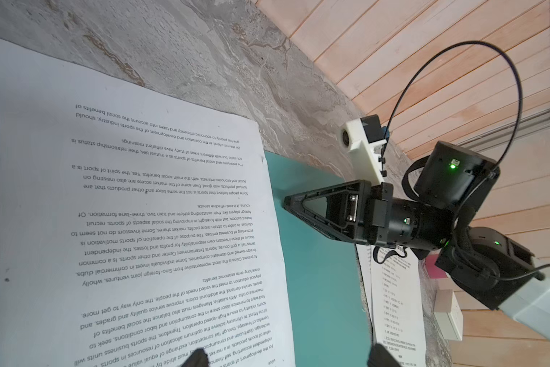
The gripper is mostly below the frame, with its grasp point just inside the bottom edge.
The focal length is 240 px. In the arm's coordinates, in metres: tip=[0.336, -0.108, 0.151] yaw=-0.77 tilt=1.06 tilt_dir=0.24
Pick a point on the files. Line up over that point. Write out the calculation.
Files: pixel (395, 308)
Going straight down, the gripper lands at: (162, 343)
Offset right in the image ≈ 0.423 m
Offset up in the image ≈ 0.034 m
Image right, in the arm's axes = (cos(yaw), sin(yaw)) = (cos(-0.77), sin(-0.77)) = (0.718, -0.696)
Image up, in the arm's axes = (-sin(yaw), cos(yaw)) = (0.696, 0.718)
Move = offset right × image right + offset up × image up = 0.423 × (0.718, -0.696) + 0.034 × (0.696, 0.718) = (0.327, -0.270) m
Goal = tip + move = (0.336, -0.108) + (0.327, -0.270) = (0.663, -0.378) m
Distance to move = √(0.327² + (-0.270)²) = 0.424 m
Lined up already (within 0.02 m)? 0.424 ≥ 0.02, so no
